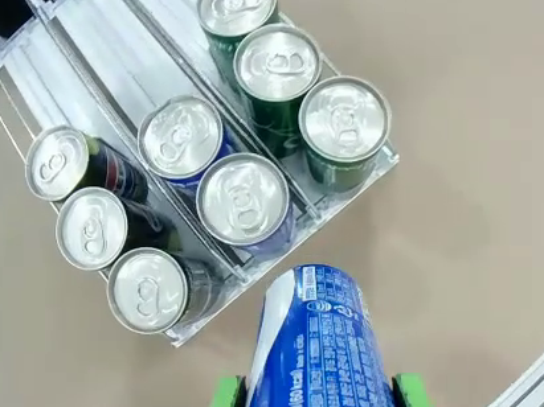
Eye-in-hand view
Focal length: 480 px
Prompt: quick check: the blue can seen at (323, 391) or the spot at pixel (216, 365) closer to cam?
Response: blue can seen at (323, 391)

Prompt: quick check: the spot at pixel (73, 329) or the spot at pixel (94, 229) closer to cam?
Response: spot at pixel (94, 229)

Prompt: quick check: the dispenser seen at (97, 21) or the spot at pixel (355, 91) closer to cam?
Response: spot at pixel (355, 91)

